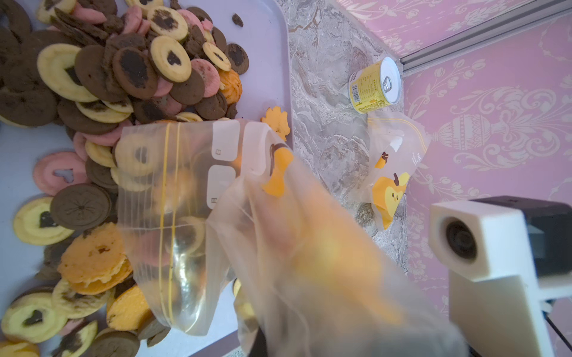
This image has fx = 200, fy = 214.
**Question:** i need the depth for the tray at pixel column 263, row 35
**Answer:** Looks like 25.4 centimetres.

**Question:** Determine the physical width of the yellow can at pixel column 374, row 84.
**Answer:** Probably around 9.5 centimetres.

